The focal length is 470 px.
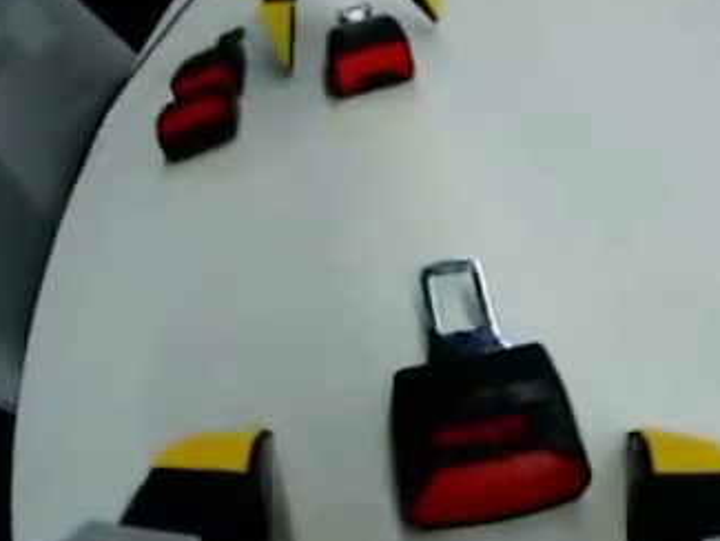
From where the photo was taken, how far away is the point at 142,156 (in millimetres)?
298

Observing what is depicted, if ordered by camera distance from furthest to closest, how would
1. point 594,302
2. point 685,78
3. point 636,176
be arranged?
point 685,78, point 636,176, point 594,302

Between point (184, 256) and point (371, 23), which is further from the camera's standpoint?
point (371, 23)

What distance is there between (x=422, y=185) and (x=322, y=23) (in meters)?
0.24

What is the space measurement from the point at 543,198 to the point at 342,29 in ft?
0.59

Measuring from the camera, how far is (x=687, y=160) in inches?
6.91

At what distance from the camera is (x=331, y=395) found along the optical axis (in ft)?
0.52

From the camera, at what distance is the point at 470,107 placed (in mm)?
236

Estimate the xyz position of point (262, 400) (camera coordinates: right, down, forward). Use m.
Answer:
(-0.036, 0.047, 0.163)

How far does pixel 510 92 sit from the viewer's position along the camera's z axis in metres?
0.24

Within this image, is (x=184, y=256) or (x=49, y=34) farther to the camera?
(x=49, y=34)

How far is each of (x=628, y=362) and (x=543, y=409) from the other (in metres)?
0.05

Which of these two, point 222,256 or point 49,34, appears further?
point 49,34

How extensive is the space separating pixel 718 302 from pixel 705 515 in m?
0.11

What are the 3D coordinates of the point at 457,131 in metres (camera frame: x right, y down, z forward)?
(0.049, -0.070, 0.226)

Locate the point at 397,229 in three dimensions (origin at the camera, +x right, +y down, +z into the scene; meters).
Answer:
(0.016, -0.017, 0.195)

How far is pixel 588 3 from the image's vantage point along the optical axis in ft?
0.97

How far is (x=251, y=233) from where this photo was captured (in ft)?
0.71

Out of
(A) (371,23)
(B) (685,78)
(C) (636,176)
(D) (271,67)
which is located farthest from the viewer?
(D) (271,67)

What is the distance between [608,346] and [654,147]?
0.371ft

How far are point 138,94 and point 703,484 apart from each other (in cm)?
46.2

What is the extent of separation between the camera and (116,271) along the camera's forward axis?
0.751 ft

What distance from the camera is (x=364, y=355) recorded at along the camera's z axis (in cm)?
16.4
